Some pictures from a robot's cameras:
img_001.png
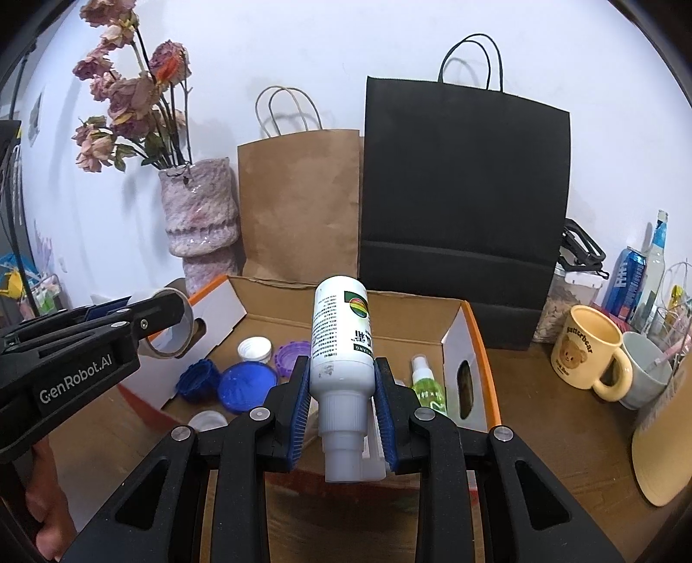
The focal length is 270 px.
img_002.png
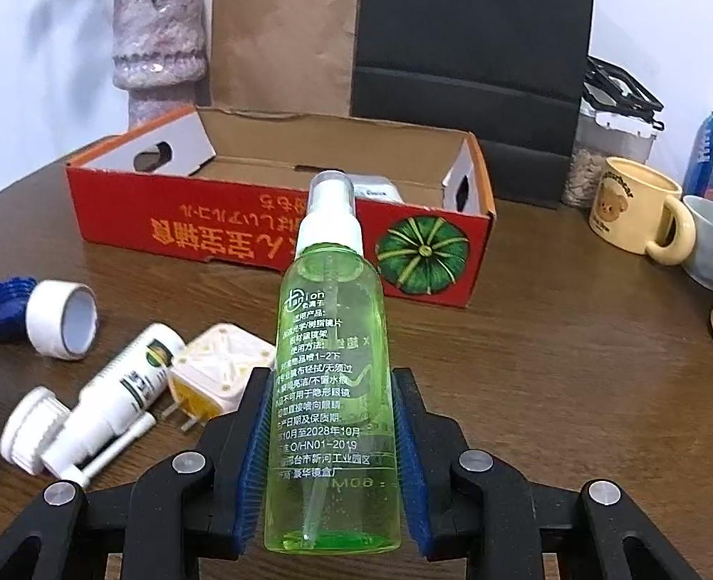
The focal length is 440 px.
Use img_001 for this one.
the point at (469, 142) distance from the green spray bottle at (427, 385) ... 25.2cm.
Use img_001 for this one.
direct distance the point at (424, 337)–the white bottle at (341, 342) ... 24.4cm.
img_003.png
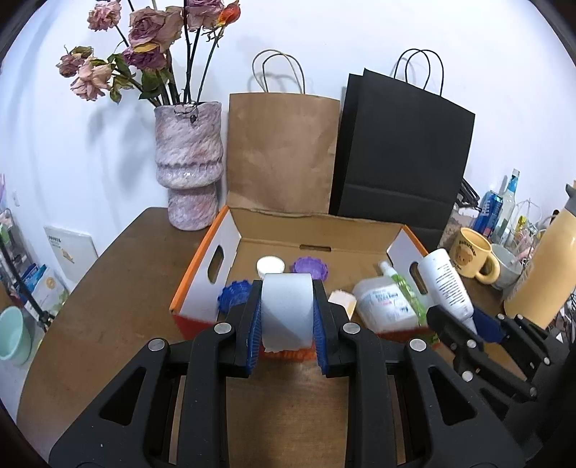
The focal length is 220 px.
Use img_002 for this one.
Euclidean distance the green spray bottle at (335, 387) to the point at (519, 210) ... 40.7cm.
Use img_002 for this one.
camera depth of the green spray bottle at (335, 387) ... 9.9cm.
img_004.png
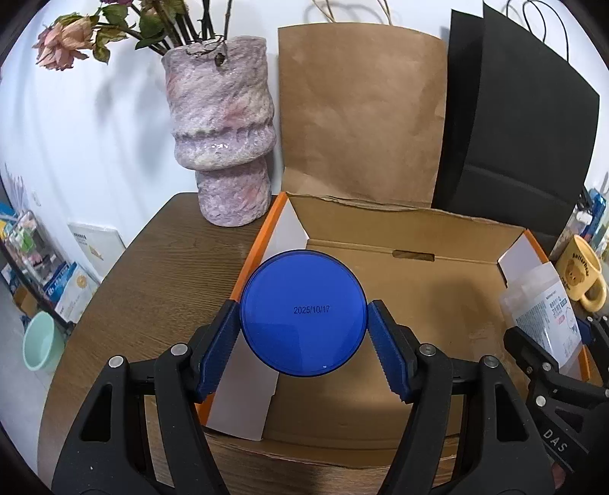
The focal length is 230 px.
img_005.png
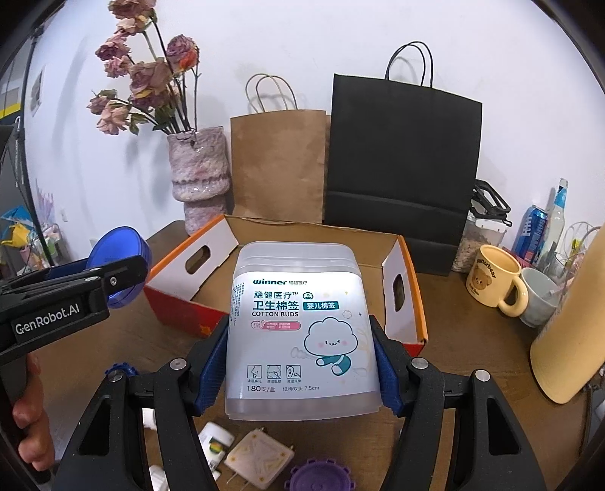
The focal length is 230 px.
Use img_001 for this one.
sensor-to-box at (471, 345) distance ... 23.2cm.
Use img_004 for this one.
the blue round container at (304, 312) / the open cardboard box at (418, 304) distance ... 16.4cm.
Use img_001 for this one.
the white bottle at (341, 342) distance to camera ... 10.6cm.
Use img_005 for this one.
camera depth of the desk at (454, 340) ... 25.0cm.
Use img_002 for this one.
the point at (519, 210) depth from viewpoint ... 44.7cm.
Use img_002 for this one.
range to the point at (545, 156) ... 43.4cm.
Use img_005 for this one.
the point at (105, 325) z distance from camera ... 25.2cm.
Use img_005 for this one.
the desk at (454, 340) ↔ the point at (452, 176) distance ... 24.7cm.
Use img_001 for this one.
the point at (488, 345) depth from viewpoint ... 31.5cm.
